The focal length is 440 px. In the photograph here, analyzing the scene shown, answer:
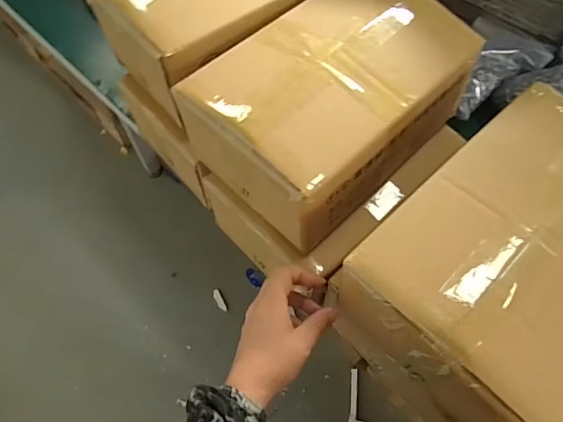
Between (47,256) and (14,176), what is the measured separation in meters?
0.361

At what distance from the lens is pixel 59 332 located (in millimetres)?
1951

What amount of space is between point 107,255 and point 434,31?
1.946 metres

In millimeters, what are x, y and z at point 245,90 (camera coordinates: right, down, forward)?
(-31, -106, 389)

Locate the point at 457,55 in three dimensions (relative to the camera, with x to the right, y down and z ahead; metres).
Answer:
(0.167, -0.147, 0.407)

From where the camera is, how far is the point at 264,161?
358 millimetres

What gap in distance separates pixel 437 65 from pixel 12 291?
1955mm

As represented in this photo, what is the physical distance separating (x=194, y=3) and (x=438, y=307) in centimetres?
36.9

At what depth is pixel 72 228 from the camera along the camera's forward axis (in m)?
1.966

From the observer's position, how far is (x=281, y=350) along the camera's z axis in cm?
35.4

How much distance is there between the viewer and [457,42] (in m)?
0.415

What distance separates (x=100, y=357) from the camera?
202.3cm

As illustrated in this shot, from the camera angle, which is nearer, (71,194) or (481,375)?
(481,375)

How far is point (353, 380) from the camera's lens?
45.38 inches

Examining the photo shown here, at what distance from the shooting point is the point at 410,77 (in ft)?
1.303

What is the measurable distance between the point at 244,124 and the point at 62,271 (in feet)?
6.147

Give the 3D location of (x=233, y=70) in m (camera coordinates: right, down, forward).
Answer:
(-0.044, -0.129, 0.407)

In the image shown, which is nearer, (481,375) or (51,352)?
(481,375)

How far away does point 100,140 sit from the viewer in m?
1.931

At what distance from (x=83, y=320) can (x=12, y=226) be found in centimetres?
51.8

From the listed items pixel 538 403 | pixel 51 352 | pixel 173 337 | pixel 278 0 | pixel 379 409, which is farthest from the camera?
pixel 173 337

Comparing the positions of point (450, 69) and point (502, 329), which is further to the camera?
point (450, 69)

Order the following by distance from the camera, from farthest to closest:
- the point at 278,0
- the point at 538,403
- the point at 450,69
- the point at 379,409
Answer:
1. the point at 379,409
2. the point at 278,0
3. the point at 450,69
4. the point at 538,403
